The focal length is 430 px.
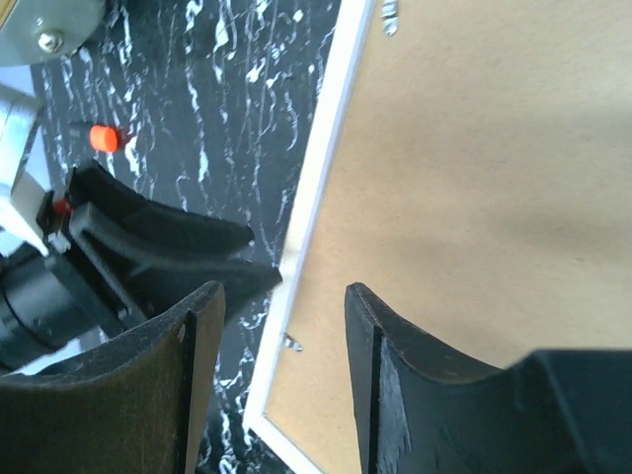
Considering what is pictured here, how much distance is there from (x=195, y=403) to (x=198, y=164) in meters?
0.308

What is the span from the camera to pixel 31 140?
18.7 centimetres

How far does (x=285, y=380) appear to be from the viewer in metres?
0.351

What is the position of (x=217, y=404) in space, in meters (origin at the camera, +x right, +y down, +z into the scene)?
(-0.104, 0.176, 0.445)

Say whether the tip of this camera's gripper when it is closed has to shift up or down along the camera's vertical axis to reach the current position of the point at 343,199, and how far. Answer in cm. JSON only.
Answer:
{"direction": "up", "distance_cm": 4.3}

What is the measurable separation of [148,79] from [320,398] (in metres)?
0.333

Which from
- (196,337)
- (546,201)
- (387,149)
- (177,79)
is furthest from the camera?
(177,79)

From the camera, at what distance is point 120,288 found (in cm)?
20.6

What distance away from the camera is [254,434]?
41.2 centimetres

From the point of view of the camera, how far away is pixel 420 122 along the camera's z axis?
0.779ft

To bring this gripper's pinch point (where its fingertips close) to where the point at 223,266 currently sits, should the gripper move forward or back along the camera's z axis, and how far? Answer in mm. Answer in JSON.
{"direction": "forward", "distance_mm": 94}

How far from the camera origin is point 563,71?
0.191 metres

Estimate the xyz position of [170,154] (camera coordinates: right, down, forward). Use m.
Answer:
(-0.141, -0.080, 0.410)

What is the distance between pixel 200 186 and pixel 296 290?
142 millimetres

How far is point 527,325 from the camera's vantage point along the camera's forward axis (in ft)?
0.728

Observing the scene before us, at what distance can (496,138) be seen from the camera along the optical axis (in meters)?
0.214

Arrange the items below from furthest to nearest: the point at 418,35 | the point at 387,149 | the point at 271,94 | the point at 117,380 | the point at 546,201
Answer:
the point at 271,94 > the point at 387,149 > the point at 418,35 > the point at 546,201 > the point at 117,380

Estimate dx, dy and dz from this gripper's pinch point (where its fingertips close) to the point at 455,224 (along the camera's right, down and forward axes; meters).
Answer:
(0.088, -0.026, 0.087)

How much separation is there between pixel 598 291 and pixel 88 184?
0.281 meters

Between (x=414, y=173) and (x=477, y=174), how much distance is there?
0.036 m

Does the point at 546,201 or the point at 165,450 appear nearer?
the point at 165,450

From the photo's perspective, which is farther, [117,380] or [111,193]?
[111,193]

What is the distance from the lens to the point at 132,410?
6.8cm

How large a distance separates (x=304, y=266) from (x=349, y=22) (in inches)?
6.40

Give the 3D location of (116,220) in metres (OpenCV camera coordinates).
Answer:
(-0.127, -0.010, 0.268)

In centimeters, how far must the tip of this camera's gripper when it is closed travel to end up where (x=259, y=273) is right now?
11.0
